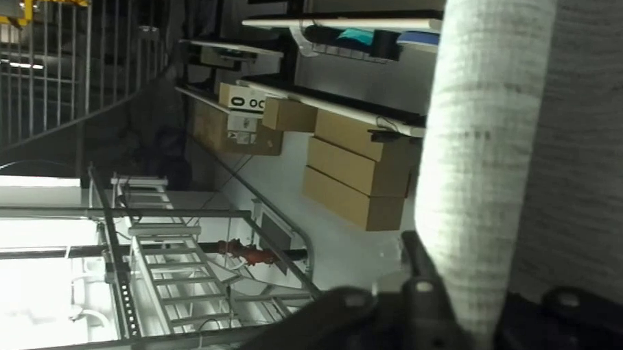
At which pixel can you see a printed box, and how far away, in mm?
(243, 98), 3297 mm

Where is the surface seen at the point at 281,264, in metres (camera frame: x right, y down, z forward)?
(-0.183, 0.558, 3.101)

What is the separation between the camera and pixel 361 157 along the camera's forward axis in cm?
201.6

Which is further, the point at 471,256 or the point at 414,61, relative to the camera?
the point at 414,61

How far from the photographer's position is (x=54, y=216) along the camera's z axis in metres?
3.257

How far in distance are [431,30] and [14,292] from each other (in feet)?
10.600

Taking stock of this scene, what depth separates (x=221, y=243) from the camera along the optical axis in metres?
3.293

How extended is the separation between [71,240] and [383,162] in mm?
2472

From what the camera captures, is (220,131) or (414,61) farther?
(220,131)

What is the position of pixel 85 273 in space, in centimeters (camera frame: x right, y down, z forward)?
(-153.9, 67.8, 346.9)

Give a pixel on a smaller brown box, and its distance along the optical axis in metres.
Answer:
(291, 116), 2.510 metres

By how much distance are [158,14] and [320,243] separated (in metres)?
3.064

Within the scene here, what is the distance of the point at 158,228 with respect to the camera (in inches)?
125.32

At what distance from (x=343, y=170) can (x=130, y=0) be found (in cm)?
367.8

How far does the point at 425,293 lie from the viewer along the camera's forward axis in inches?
4.76

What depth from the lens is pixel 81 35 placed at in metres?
4.863

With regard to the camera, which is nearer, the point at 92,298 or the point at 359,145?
the point at 359,145

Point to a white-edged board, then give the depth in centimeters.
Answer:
[342,22], 220.6 centimeters

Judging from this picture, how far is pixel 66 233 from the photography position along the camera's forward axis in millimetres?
3416

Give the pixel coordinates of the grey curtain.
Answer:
[486,129]

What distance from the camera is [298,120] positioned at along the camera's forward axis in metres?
2.524

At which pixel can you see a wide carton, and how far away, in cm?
(239, 135), 378.2 cm

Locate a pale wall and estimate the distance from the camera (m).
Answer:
(342,246), 2.966 m
